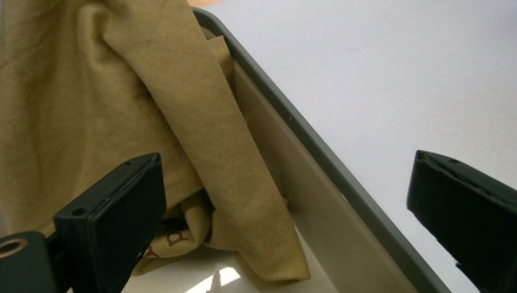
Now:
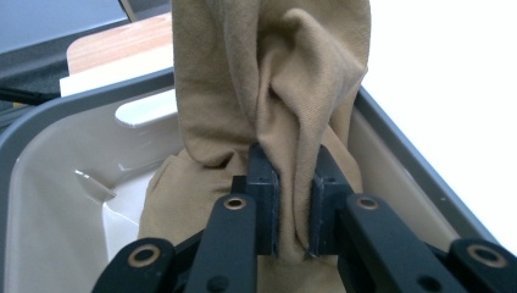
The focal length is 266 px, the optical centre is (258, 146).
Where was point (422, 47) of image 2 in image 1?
[333, 29]
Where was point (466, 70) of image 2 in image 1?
[370, 46]
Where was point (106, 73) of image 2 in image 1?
hidden
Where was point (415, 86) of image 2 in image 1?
[325, 61]
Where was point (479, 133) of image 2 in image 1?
[377, 96]
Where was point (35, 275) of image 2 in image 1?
out of view
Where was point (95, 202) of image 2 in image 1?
hidden
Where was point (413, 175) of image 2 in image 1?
[274, 105]
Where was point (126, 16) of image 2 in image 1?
hidden
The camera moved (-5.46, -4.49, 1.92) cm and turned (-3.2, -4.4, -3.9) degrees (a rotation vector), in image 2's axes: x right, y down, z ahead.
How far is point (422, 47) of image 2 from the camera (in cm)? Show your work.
In image 1: (333, 29)
Lens distortion: small
Corrected for the turn = (333, 29) rotated by (3.2, 4.4, 3.9) degrees = (367, 14)
Disparity in x = 367 - 422 = -55 px
Pixels from centre = 367 - 258 = 109 px
Depth = (focal length * move right - pixels from centre * move ahead) / disparity = (266 * (-5.46) - 109 * 1.92) / (-55) = (-1452.36 - 209.28) / (-55) = -1661.64 / (-55) = 30.2 cm
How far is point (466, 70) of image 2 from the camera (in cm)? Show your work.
In image 1: (370, 46)
Lens distortion: small
Corrected for the turn = (370, 46) rotated by (3.2, 4.4, 3.9) degrees = (405, 34)
Disparity in x = 405 - 466 = -61 px
Pixels from centre = 405 - 258 = 147 px
Depth = (focal length * move right - pixels from centre * move ahead) / disparity = (266 * (-5.46) - 147 * 1.92) / (-61) = (-1452.36 - 282.24) / (-61) = -1734.6 / (-61) = 28.4 cm
